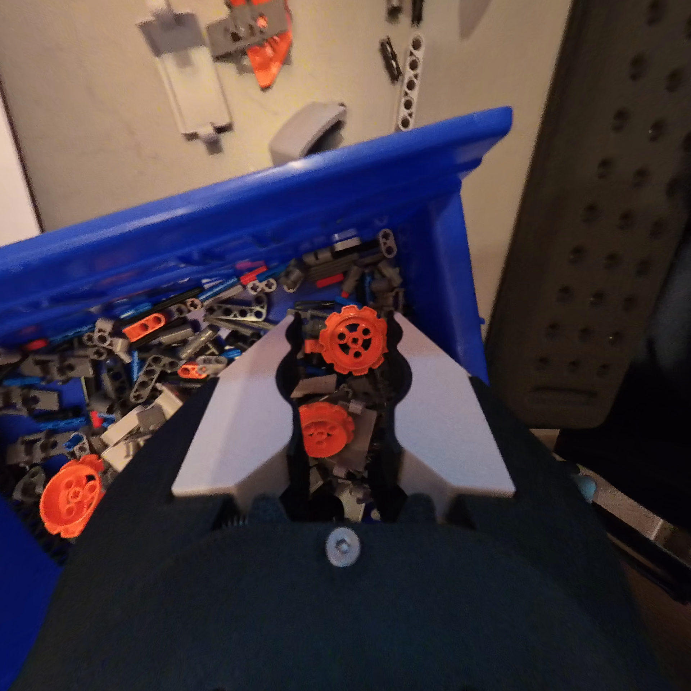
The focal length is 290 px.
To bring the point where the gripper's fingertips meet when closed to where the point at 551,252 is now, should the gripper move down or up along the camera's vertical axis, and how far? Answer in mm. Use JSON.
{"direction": "up", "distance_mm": 37}

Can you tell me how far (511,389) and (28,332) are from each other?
256 millimetres

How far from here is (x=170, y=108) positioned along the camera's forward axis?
0.14m

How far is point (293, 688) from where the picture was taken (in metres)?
0.04

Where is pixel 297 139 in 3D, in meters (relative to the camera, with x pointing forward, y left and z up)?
(0.132, 0.022, 0.094)

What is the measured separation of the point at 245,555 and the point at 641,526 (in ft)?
4.73

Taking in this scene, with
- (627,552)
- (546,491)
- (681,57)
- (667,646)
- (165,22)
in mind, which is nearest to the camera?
(546,491)

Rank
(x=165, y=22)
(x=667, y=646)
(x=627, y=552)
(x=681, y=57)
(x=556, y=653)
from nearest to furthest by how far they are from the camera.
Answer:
(x=556, y=653), (x=165, y=22), (x=681, y=57), (x=627, y=552), (x=667, y=646)

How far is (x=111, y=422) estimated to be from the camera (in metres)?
0.17

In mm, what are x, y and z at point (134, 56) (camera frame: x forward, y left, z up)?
(132, 96, 132)

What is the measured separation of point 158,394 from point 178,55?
0.17 meters

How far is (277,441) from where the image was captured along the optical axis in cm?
7.1

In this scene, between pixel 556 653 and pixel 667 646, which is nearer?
pixel 556 653

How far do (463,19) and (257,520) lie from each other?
0.746 feet

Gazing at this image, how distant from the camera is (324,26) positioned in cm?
13.8

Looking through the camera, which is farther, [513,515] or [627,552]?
[627,552]

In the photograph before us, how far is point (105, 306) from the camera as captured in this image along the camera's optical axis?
0.13 m

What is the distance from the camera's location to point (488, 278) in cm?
18.2

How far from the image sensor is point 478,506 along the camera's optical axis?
0.06 m

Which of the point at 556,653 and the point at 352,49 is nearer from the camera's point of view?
the point at 556,653

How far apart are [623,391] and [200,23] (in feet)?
1.10

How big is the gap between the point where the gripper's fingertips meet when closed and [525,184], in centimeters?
13.2

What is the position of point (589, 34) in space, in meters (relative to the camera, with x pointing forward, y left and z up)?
(0.140, -0.118, 0.150)

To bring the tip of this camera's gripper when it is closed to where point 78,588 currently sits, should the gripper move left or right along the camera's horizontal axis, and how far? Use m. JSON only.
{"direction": "left", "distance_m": 0.044}

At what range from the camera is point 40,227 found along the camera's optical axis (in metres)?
0.15

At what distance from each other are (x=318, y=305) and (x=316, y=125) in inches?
3.33

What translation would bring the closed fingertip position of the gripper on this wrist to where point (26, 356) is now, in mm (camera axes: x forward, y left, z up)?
(3, 171, -21)
